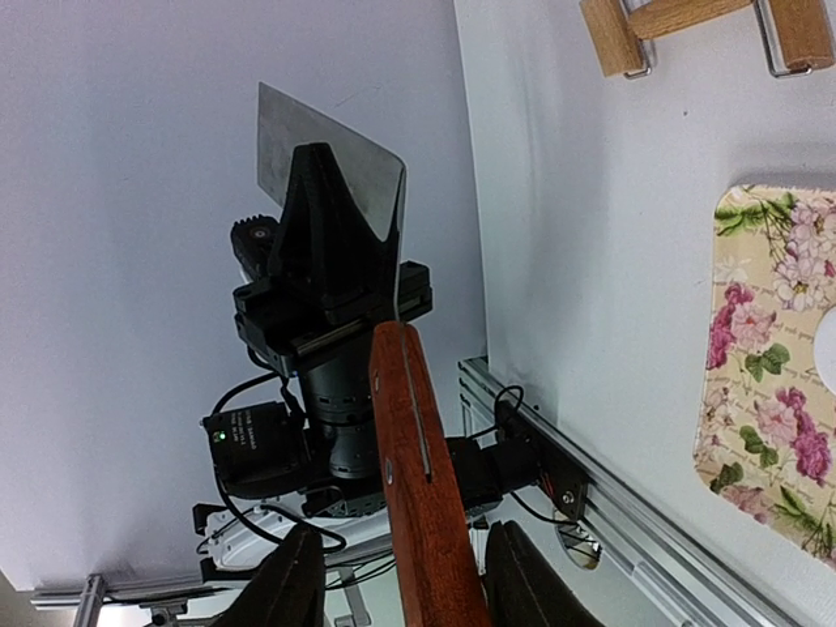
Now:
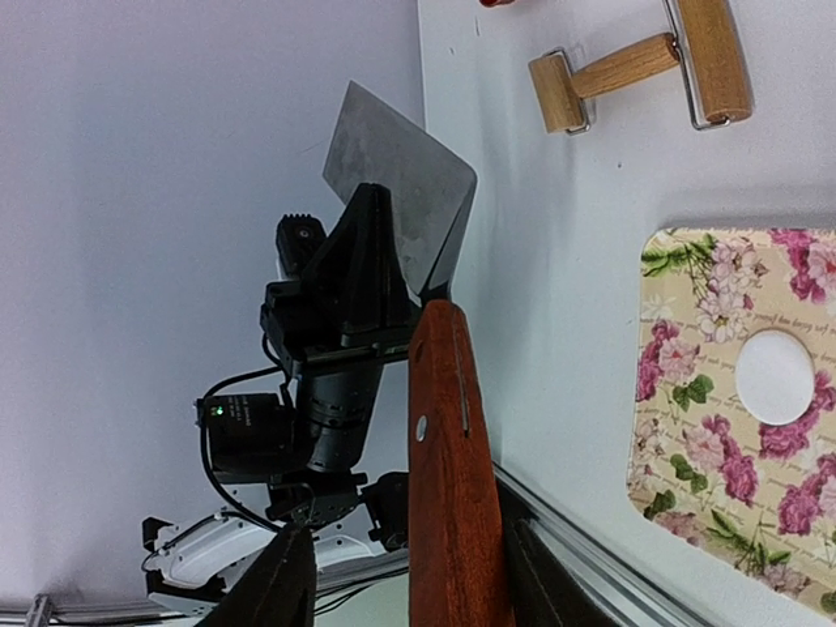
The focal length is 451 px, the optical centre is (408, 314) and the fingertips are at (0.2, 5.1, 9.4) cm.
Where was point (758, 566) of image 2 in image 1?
[825, 547]
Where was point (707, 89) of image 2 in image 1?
[787, 33]
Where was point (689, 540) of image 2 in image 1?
[756, 516]
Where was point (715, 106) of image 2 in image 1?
[796, 53]
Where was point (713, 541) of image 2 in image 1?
[781, 519]
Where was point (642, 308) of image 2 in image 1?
[714, 270]
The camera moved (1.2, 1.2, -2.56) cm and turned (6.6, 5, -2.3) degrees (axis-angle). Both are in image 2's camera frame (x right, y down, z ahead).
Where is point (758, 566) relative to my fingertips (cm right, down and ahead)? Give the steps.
In image 1: (825, 547)
Lens distortion: too large to triangulate
Depth: about 19.4 cm
Right of the camera: about 22.2 cm
Down from the camera: about 16.0 cm
From the fingertips = (right, down, depth) - fingertips = (22.2, 16.0, 19.4) - (0.2, 5.1, 9.4) = (22.0, 10.9, 10.0) cm
Between the fingers? no
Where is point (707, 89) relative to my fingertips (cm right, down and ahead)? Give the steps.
In image 1: (787, 33)
Lens distortion: too large to triangulate
Depth: about 19.2 cm
Right of the camera: about 16.7 cm
Down from the camera: about -12.6 cm
From the fingertips = (right, down, depth) - fingertips = (16.7, -12.6, 19.2) - (0.2, 5.1, 9.4) = (16.5, -17.7, 9.8) cm
Between the fingers? no
